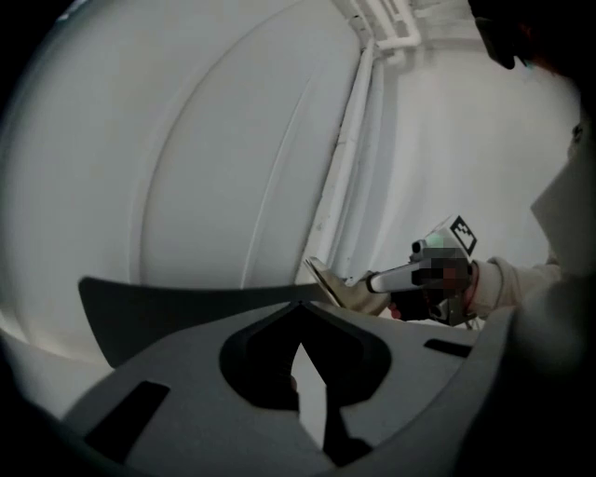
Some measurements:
Depth to the spot at <298, 290>, please. (Unit: centimeters) Tell me briefly. Answer: The spot at <298, 290> sits about 39.2 centimeters away.
Check: the spot at <250, 182> nearer than 20 centimeters to camera? Answer yes or no. Answer: No
Which of the spot at <312, 214> or the spot at <386, 207> is the shorter distance from the camera? Tell me briefly. Answer: The spot at <312, 214> is the nearer one.
